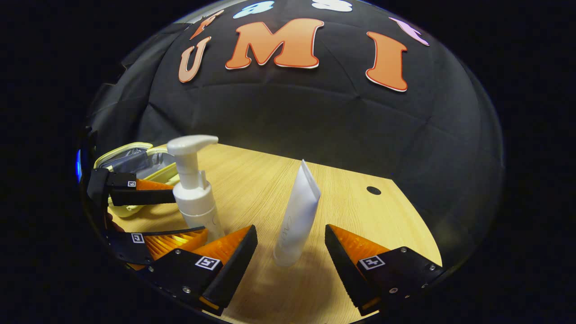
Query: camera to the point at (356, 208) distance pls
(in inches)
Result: About 13.1in.
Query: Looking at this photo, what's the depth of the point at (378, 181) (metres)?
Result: I'd estimate 0.494m.
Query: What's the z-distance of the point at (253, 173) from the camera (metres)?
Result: Close to 0.437m.
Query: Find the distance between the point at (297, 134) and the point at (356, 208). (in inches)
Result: Close to 13.8in.
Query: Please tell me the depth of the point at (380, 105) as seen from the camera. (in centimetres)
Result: The camera is 37.9cm from the point at (380, 105).
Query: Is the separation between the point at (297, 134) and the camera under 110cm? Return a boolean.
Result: true
